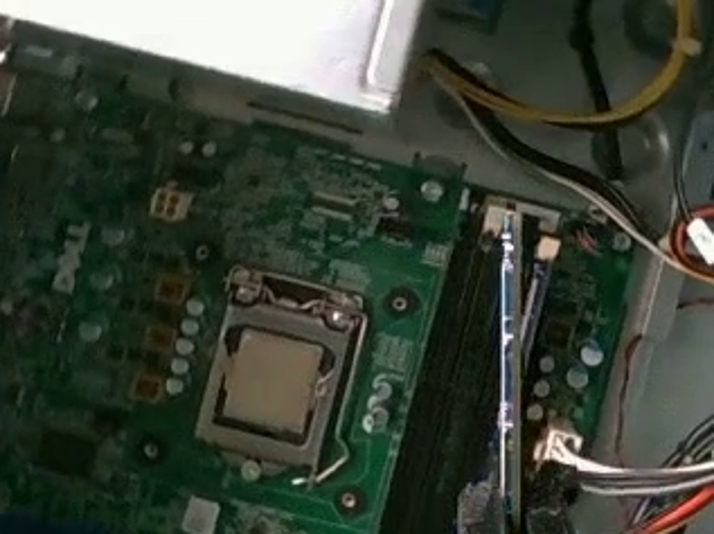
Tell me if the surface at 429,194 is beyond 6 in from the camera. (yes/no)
yes
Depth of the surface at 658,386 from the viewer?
13.5 in
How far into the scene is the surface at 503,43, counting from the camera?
13.1 in
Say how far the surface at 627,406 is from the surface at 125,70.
9.1 in
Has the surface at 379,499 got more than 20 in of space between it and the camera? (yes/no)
no
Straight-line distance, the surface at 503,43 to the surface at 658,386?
5.8 in
